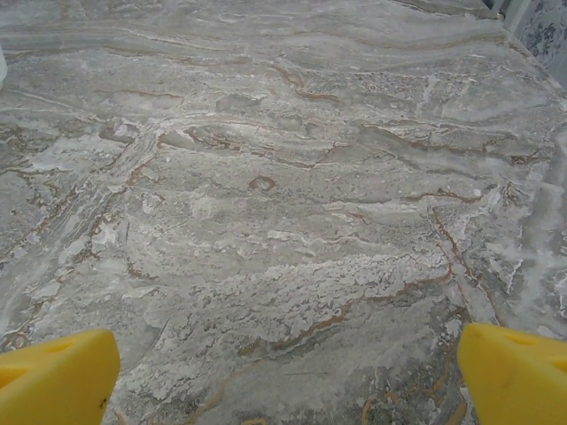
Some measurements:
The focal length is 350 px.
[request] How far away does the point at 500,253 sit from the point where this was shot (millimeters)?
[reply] 174 mm.
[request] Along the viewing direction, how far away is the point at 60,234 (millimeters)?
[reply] 178 mm.
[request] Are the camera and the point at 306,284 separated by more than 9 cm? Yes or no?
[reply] Yes.
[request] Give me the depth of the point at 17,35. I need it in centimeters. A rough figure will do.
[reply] 30 cm.
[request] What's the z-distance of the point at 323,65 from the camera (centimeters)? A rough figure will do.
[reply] 27 cm.
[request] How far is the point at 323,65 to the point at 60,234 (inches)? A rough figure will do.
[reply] 9 in.
